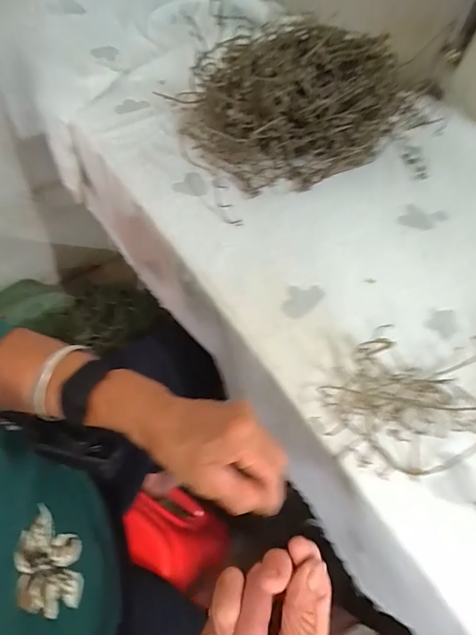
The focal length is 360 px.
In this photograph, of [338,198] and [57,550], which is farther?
[338,198]

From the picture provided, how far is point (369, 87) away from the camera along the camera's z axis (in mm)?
458

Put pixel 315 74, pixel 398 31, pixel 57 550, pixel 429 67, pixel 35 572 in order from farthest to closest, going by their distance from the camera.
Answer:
pixel 429 67 → pixel 398 31 → pixel 315 74 → pixel 57 550 → pixel 35 572

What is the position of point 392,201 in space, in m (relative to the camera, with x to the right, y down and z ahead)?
(0.206, -0.154, 0.480)

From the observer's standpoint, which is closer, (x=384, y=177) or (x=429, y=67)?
(x=384, y=177)

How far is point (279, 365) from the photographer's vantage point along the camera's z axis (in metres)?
0.361

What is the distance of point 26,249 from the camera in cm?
108.3

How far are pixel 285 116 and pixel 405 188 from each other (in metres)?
0.192

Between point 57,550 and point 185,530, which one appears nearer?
point 57,550

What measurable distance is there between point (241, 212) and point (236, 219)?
1.5cm

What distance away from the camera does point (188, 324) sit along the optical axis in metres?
0.616

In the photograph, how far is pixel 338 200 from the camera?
0.475 meters

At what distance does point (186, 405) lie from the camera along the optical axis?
0.283 meters

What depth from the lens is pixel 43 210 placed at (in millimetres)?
1035

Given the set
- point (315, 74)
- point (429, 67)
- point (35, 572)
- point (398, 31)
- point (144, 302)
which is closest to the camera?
point (35, 572)

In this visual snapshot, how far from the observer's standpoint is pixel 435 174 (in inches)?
19.87

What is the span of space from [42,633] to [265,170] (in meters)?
0.506

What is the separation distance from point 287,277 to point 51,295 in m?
0.934

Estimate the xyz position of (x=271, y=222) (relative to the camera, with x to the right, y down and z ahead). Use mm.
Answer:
(43, -121, 457)

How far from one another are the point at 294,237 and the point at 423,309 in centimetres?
17.0

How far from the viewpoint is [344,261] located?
0.431 meters

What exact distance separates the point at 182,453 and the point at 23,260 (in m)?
1.078

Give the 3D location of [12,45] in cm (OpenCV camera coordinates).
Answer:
(-39.3, -47.4, 62.8)
